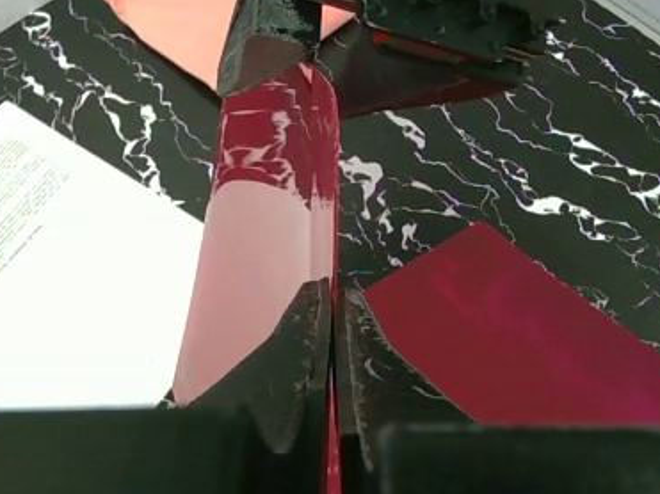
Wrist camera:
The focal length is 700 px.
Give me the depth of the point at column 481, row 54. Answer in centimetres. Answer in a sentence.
The camera is separated from the point at column 481, row 54 by 19.4 cm.
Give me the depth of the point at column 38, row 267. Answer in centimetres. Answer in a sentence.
The camera is separated from the point at column 38, row 267 by 53.6 cm.
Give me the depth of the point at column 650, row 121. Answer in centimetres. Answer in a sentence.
The camera is separated from the point at column 650, row 121 by 52.4 cm.
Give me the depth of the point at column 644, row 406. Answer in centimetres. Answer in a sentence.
The camera is separated from the point at column 644, row 406 by 43.7 cm.
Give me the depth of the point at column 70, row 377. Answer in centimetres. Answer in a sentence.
The camera is separated from the point at column 70, row 377 by 49.6 cm.
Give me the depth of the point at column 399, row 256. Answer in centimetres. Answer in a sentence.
The camera is separated from the point at column 399, row 256 by 50.4 cm.
